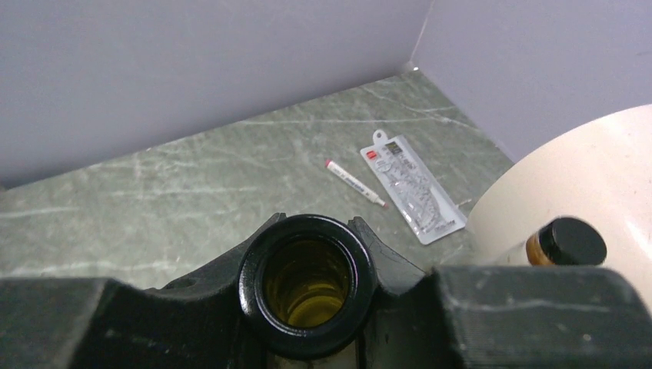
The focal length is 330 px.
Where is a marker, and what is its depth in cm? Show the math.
Position in the image: (355, 184)
Edges: (326, 162), (385, 206)
Size in pixels = √((385 - 326)² + (206 - 162)²) = 74 px
True size ≈ 10.7 cm
Distance from the camera = focal length × true size / size in pixels = 330 × 10.7 / 74 = 47.7 cm
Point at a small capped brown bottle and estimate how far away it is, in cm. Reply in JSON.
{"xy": [570, 241], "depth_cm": 16.3}
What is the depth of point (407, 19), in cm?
59.3
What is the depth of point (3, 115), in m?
0.378
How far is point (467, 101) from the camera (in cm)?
59.2
